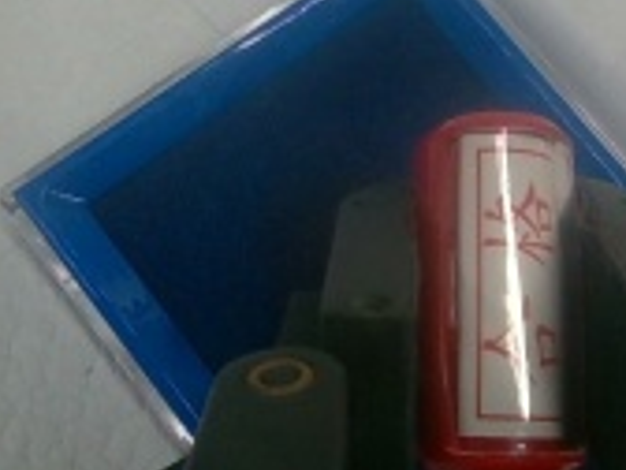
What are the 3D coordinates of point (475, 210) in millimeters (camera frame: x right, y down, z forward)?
(18, -3, 89)

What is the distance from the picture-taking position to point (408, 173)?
138 mm

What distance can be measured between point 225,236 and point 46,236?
0.028 meters

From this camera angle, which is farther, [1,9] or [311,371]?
[1,9]

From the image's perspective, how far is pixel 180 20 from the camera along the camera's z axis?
15.8 centimetres

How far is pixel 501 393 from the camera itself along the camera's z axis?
0.276ft

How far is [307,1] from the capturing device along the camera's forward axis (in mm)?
141

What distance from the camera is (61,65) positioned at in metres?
0.157

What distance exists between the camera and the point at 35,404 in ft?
0.476

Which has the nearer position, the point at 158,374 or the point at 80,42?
the point at 158,374

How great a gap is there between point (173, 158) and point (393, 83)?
0.039 m

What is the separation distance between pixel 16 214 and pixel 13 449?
4.0 centimetres

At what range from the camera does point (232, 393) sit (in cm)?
7.0

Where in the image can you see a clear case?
(188, 180)

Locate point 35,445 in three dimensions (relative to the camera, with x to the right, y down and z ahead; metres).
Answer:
(-0.046, 0.035, 0.144)

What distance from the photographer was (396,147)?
138 mm

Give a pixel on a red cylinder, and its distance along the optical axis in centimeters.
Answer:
[493,289], 8.7 centimeters

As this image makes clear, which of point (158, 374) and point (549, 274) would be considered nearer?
point (549, 274)

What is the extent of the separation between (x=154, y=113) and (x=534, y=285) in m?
0.075
